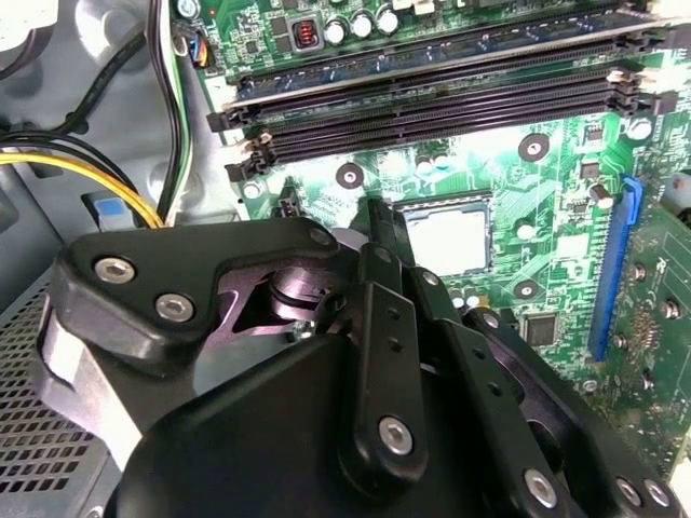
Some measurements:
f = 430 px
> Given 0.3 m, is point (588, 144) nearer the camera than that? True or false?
true
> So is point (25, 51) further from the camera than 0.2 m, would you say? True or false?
false
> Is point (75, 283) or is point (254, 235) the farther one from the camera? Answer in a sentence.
Point (254, 235) is further away.
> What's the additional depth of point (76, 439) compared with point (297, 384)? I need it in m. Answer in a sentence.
Point (76, 439) sits 0.039 m further back.
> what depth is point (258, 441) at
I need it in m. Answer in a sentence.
Its depth is about 0.060 m.
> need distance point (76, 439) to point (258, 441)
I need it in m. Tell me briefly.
Somewhere around 0.082 m.
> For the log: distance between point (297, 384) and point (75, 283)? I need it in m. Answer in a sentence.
The distance is about 0.039 m.
